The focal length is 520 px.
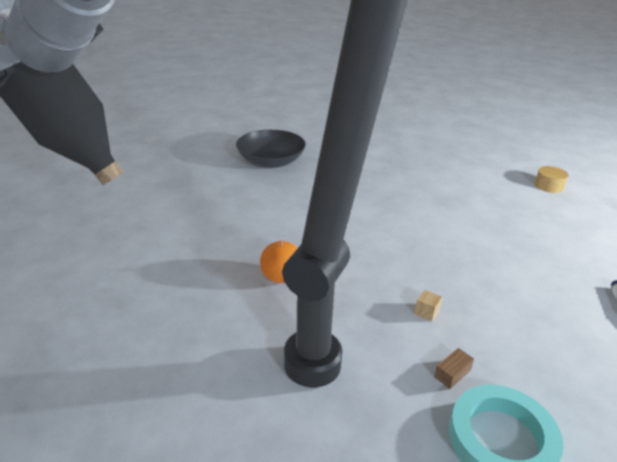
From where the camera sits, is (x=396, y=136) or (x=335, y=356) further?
(x=396, y=136)

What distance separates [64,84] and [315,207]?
12.77 inches

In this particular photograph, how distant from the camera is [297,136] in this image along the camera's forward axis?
111.3cm

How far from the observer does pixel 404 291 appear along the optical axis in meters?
0.76

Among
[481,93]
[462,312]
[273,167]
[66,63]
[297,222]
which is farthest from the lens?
[481,93]

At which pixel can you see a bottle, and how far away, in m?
(60, 112), 0.572 m

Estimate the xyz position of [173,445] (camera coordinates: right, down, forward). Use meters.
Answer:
(-0.144, 0.227, 0.547)

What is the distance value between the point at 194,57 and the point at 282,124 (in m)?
0.63

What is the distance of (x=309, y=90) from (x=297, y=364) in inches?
40.39

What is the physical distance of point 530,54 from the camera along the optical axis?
72.07 inches

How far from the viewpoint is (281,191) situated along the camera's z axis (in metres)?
0.99

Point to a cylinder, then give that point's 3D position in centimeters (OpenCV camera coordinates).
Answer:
(551,179), at (47.1, -10.0, 99.9)

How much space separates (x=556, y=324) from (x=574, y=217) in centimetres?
31.3

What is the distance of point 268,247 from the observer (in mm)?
750

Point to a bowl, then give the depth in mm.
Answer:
(271,147), 1131 mm

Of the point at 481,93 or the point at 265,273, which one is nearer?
the point at 265,273

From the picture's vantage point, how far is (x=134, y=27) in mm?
2011

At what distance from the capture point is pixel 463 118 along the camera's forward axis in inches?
51.92

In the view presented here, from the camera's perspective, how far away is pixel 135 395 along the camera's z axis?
0.60 m

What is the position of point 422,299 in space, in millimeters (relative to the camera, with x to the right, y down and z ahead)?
(156, 94, 707)
